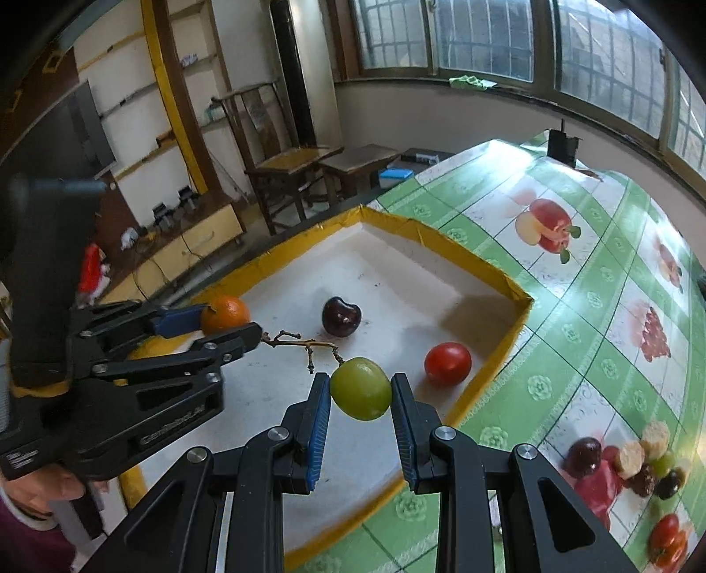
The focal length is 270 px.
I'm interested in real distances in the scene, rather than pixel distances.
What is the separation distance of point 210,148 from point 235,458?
204.4 cm

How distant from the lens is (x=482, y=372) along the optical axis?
156 millimetres

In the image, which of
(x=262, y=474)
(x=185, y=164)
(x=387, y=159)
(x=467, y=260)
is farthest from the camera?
(x=185, y=164)

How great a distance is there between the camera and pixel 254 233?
66.60 inches

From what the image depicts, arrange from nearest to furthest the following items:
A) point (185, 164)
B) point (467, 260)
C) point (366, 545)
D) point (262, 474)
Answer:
point (262, 474), point (366, 545), point (467, 260), point (185, 164)

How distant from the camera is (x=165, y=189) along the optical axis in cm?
136.8

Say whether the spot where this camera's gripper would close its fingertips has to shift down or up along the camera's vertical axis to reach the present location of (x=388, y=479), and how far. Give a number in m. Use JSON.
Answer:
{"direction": "down", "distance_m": 0.065}

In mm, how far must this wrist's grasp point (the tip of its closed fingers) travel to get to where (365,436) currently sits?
55

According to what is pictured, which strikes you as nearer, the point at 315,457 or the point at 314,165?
the point at 315,457

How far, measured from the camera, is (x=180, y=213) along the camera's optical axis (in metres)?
1.468

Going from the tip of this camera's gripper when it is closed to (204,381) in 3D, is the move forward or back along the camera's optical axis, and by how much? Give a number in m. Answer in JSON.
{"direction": "back", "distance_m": 0.026}

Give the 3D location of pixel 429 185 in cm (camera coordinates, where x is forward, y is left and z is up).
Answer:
(29.7, -9.0, 15.5)

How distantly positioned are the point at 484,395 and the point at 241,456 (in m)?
0.164

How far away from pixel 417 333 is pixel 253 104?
5.463 ft

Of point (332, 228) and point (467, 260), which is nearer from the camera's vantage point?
point (467, 260)

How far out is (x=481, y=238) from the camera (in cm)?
25.4

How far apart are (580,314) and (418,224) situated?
0.600ft

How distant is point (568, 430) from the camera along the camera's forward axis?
0.456 ft

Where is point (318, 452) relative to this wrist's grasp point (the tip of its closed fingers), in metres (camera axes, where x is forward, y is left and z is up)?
(-0.050, 0.013, -0.009)

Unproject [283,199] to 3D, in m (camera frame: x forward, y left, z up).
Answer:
(1.779, 0.515, 0.818)

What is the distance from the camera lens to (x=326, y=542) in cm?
9.2

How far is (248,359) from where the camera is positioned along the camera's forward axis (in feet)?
0.679

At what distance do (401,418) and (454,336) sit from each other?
12.6 centimetres

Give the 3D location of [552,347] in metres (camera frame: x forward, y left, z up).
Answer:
(0.183, -0.166, -0.028)

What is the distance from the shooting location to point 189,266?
143.9 centimetres

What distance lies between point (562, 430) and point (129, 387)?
0.255 meters

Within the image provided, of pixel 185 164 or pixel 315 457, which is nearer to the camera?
pixel 315 457
